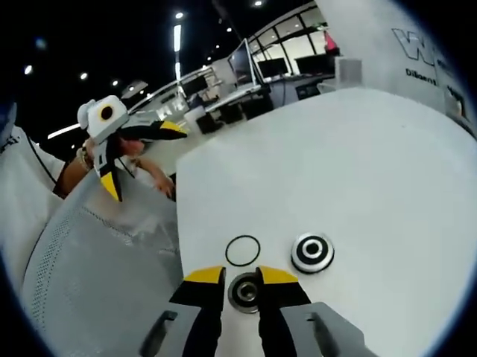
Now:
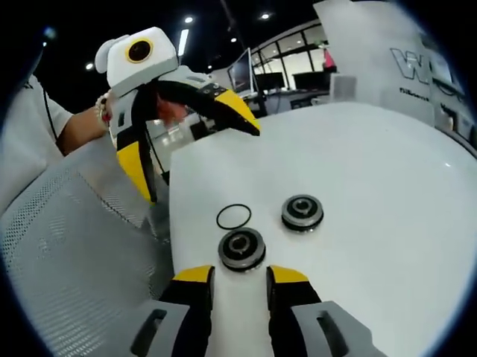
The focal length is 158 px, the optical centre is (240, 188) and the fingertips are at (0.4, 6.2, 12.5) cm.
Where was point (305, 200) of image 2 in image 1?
[315, 241]
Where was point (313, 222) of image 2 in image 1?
[322, 267]
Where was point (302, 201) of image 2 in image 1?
[312, 242]
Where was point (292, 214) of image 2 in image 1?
[301, 258]
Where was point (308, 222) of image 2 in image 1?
[317, 267]
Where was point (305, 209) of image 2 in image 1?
[315, 253]
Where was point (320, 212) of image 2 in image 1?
[330, 253]
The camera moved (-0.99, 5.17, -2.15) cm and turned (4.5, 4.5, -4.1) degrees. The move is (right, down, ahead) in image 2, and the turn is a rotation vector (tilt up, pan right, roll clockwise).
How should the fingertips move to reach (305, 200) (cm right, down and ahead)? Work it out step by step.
Same point in image 1: (315, 241)
Lens distortion: too large to triangulate
Depth by eye ≈ 15.2 cm
Right of the camera ≈ 6.7 cm
Down from the camera ≈ 1.2 cm
From the fingertips = (right, down, depth) − fingertips = (6.7, 1.2, 15.2) − (0.4, 6.2, 12.5) = (6.3, -5.0, 2.7) cm
Between the fingers? no
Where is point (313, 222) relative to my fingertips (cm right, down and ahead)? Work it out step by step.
Same point in image 1: (322, 267)
Lens distortion: too large to triangulate
Depth by eye ≈ 13.4 cm
Right of the camera ≈ 6.8 cm
Down from the camera ≈ 3.2 cm
From the fingertips = (right, down, depth) − fingertips = (6.8, 3.2, 13.4) − (0.4, 6.2, 12.5) = (6.4, -3.0, 0.9) cm
Between the fingers? no
